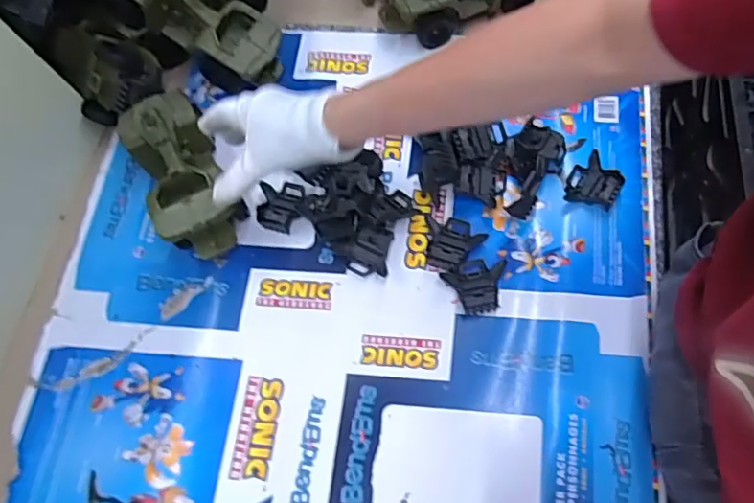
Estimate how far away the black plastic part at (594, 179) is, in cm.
60.4
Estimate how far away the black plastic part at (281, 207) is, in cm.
61.0
